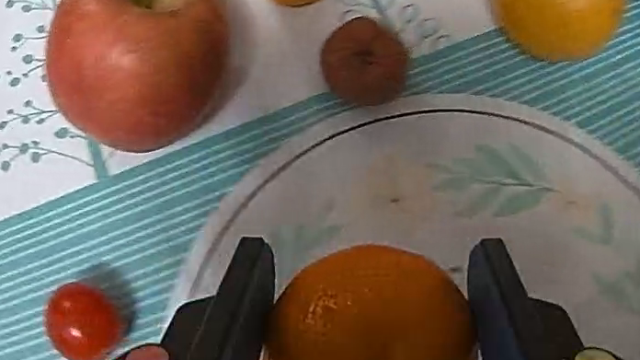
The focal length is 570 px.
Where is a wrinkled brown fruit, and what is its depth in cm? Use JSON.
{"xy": [363, 60], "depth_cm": 19.2}
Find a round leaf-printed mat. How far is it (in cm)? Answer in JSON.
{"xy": [597, 225], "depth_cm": 19.5}
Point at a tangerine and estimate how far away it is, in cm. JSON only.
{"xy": [371, 349], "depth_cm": 9.4}
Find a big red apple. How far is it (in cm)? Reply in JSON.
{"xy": [136, 55], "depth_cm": 15.9}
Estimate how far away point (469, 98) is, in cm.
21.5
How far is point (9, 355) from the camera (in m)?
0.163
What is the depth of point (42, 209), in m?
0.188
